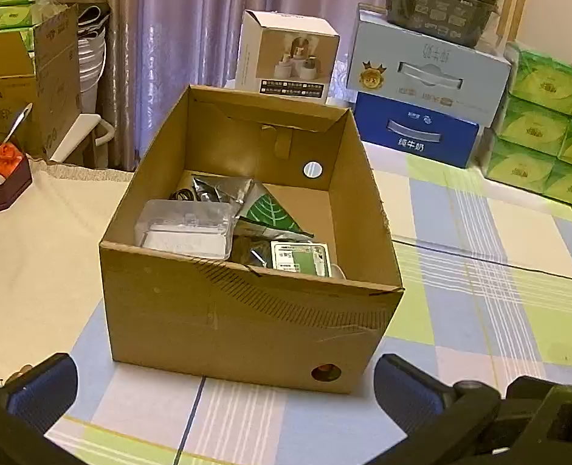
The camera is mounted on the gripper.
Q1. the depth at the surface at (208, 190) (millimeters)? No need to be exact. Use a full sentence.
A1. The surface at (208, 190) lies at roughly 552 mm from the camera.

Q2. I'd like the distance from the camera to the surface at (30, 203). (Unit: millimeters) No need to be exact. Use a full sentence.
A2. Judging by eye, the surface at (30, 203) is 934 mm from the camera.

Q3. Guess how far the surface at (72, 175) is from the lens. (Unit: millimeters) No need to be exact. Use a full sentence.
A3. Relative to the camera, the surface at (72, 175) sits at a depth of 1047 mm.

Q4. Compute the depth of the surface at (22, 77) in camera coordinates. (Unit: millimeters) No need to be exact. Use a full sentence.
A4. The depth of the surface at (22, 77) is 994 mm.

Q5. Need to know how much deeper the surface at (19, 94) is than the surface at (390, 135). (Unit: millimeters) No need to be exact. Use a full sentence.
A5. Compared with the surface at (390, 135), the surface at (19, 94) is farther from the lens by 232 mm.

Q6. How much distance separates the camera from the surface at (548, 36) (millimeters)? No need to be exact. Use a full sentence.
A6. Relative to the camera, the surface at (548, 36) sits at a depth of 929 mm.

